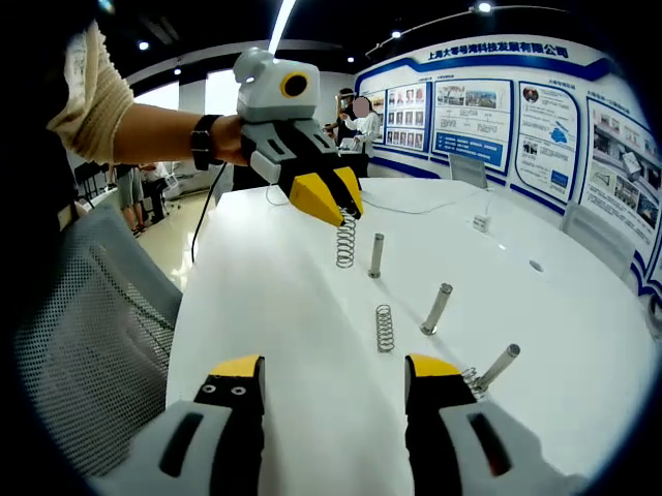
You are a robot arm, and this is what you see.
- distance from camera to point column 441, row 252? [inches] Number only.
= 13.3
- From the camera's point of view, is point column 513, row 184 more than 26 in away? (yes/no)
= yes
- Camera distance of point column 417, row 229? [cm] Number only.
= 41.2
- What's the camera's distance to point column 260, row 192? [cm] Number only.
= 64.2
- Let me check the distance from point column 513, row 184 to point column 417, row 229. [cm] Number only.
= 202.3
